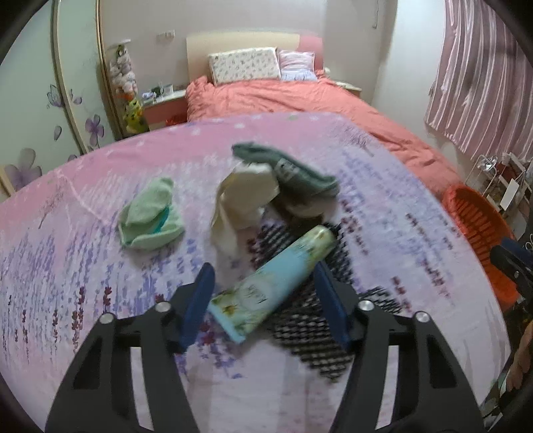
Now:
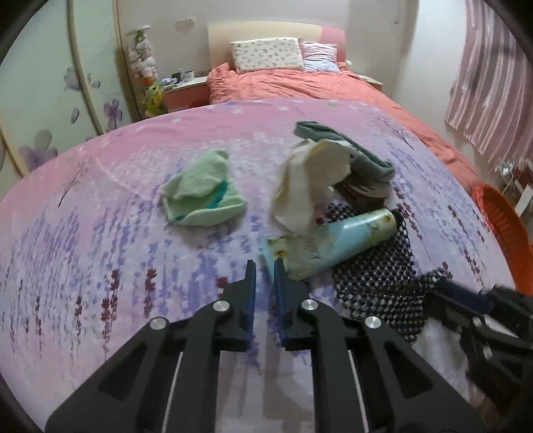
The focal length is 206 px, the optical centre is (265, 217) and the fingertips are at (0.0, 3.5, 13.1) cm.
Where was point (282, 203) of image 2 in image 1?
[218, 226]
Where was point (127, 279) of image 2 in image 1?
[90, 295]
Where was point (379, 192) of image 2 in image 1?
[316, 209]
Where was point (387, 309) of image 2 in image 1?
[312, 330]
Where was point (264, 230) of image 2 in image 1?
[197, 252]
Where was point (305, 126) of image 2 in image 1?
[242, 149]
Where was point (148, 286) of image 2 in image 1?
[105, 301]
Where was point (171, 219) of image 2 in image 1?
[124, 243]
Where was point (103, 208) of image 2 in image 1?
[73, 232]
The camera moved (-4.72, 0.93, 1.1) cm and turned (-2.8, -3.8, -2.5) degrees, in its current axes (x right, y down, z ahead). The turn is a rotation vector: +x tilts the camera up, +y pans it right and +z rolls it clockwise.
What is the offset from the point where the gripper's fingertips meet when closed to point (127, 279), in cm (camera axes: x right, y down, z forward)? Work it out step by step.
Match in image 1: (90, 295)
Lens distortion: too large to triangulate
Depth ≈ 13.2 cm
Right of the camera ≈ -11.1 cm
Down from the camera ≈ 5.0 cm
From the fingertips = (right, down, depth) - fingertips = (-11.1, 5.0, 13.2) - (0.0, 3.5, 13.1) = (-11.1, 1.5, 0.1) cm
Between the fingers? no
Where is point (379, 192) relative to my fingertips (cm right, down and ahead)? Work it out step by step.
Match in image 1: (316, 209)
Lens distortion: too large to triangulate
Depth ≈ 16.6 cm
Right of the camera ≈ 10.5 cm
Down from the camera ≈ -2.4 cm
From the fingertips = (right, down, depth) - fingertips = (10.5, -2.4, 16.6) - (0.0, 3.5, 13.1) = (10.5, -5.9, 3.5) cm
Between the fingers? no
